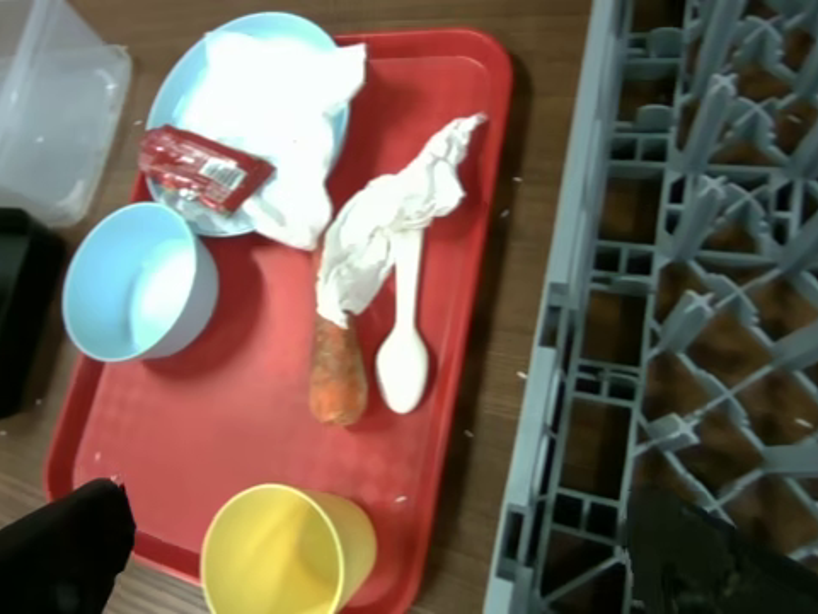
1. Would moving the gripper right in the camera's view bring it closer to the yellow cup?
no
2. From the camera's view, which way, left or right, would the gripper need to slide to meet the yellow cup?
left
